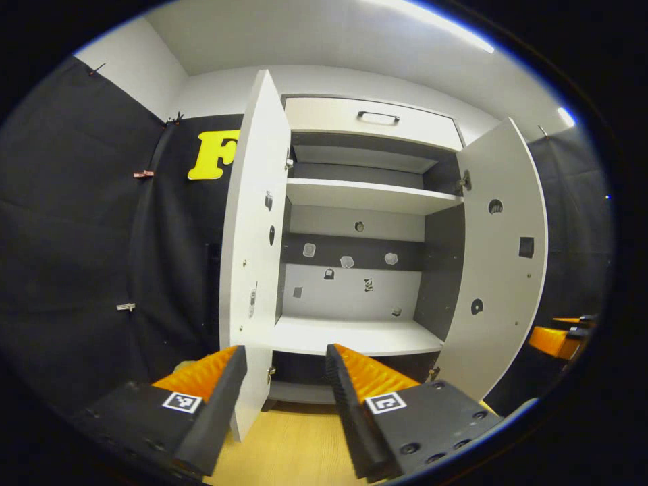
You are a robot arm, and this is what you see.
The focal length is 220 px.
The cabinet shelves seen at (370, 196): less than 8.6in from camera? Nope
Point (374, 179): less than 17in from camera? Nope
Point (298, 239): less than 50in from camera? Yep
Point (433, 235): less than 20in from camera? Nope
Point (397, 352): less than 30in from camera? Yep
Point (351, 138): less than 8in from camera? Nope
